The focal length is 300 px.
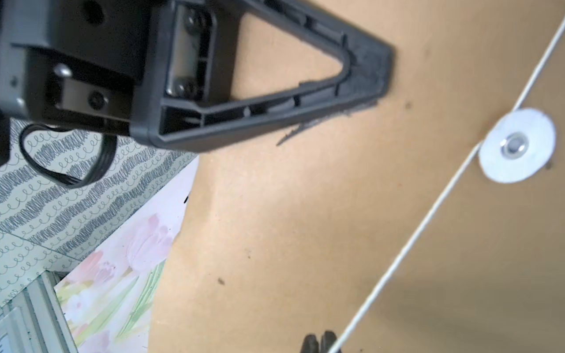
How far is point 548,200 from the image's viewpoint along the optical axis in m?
0.09

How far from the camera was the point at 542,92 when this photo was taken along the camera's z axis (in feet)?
0.28

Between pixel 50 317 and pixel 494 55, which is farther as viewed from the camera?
pixel 50 317

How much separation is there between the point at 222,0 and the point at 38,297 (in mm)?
731

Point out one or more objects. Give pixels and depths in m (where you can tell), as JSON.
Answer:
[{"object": "white string", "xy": [425, 222]}, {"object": "file bag", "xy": [308, 243], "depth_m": 0.111}]

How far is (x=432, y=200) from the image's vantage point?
0.10 metres

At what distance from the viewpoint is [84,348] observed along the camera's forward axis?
536mm

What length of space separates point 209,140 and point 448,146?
81 mm

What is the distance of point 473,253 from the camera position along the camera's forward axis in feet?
0.31

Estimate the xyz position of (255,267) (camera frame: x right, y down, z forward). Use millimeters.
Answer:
(-10, 34, 120)

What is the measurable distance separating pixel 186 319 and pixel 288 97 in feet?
0.32

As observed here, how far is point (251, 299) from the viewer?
0.12m

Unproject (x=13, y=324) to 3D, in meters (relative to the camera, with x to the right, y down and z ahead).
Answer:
(-0.490, 0.255, 0.602)

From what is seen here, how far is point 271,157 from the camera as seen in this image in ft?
0.37

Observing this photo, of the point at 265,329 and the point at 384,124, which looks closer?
the point at 384,124

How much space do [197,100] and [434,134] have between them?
0.08 m

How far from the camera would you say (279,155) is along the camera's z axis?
0.364ft
